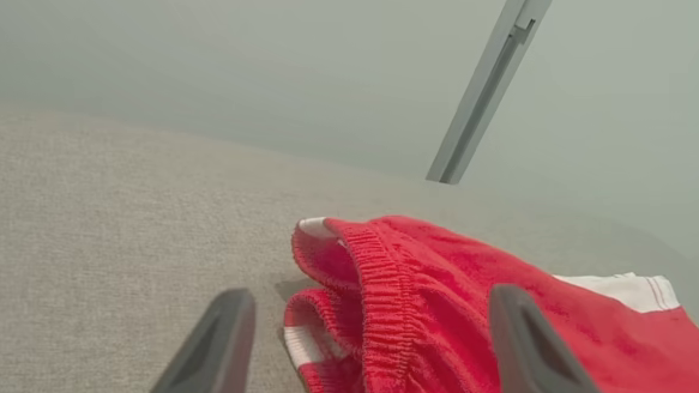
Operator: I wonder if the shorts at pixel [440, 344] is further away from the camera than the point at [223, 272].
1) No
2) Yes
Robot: 1
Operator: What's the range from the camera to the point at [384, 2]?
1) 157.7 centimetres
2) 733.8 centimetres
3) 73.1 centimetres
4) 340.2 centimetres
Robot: 3
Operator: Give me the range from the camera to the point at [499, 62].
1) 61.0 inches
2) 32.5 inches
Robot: 2
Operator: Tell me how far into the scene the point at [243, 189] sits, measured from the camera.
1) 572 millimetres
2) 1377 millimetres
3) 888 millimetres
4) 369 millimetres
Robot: 4
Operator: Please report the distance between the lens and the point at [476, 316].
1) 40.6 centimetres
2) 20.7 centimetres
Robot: 2
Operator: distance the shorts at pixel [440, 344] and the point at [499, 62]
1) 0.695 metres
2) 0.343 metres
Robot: 1
